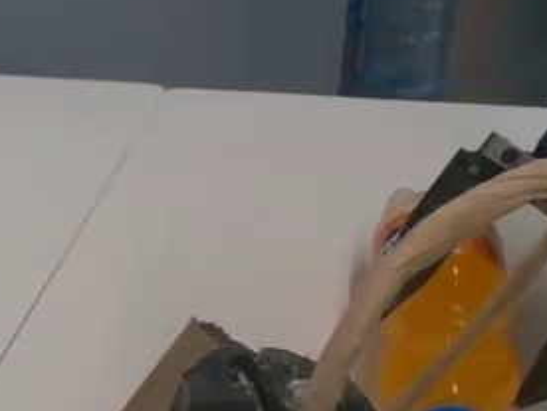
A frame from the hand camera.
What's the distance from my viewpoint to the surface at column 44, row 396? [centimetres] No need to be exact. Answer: 35 centimetres
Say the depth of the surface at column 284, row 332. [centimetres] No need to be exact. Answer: 39 centimetres
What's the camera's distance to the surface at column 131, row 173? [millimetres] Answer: 528 millimetres
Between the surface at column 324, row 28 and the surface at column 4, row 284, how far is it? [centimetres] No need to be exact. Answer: 46 centimetres
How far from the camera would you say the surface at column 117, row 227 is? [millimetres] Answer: 473 millimetres
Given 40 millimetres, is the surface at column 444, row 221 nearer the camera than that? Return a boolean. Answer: false
